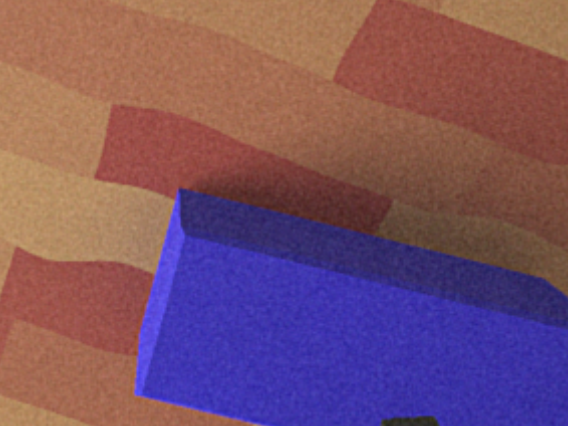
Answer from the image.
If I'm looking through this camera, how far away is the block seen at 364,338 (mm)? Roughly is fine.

155 mm

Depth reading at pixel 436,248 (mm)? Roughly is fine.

187 mm

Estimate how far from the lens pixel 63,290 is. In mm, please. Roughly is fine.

177 mm

